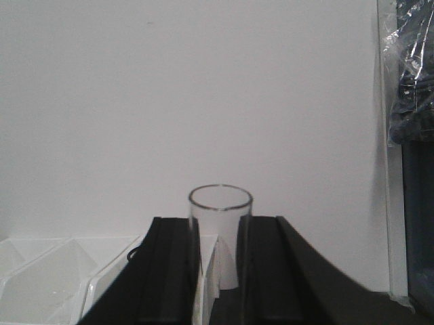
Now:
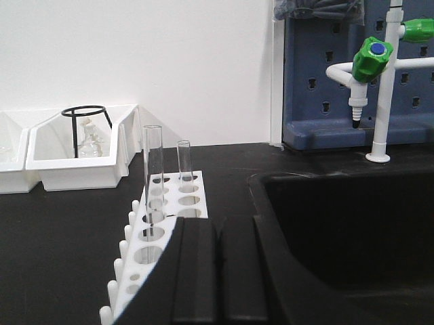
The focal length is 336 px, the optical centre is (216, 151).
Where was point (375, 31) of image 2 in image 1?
out of view
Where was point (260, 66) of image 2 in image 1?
[370, 192]
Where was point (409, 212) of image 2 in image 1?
out of view
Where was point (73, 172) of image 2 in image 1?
out of view
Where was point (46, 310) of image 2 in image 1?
out of view
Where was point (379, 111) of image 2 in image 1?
out of view
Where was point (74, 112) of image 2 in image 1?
hidden
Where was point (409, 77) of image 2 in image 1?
out of view
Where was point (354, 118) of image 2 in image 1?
out of view
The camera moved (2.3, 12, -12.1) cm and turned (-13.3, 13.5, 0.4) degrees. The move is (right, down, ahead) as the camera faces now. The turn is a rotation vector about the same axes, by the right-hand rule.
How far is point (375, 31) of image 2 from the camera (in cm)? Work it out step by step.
In image 1: out of view, so can't triangulate
Depth ~ 72.2 cm
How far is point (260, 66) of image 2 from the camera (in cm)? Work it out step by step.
In image 1: (370, 192)
Lens distortion: small
Without the rotation = (370, 192) rotated by (13.3, -13.5, -0.4) degrees = (282, 112)
Parallax in y = 112 - 66 = 46 px
Pixels from centre = 112 - 151 = -39 px
Depth = (focal length * move down - pixels from centre * move ahead) / parallax = (336 * 12 - (-39) * (-12.1)) / 46 = (4032 - 471.9) / 46 = 3560.1 / 46 = 77.4 cm
